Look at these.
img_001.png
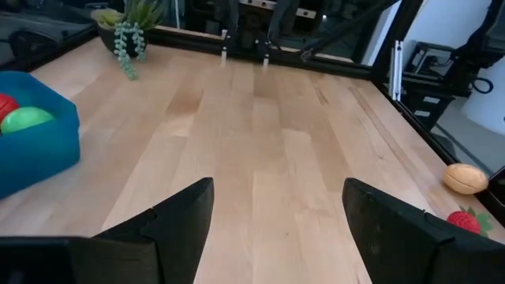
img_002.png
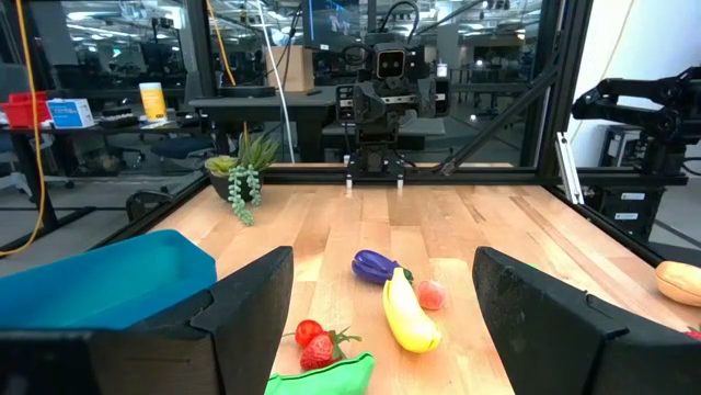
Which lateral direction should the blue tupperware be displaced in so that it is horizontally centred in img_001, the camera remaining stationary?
right
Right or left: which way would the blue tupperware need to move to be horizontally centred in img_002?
right
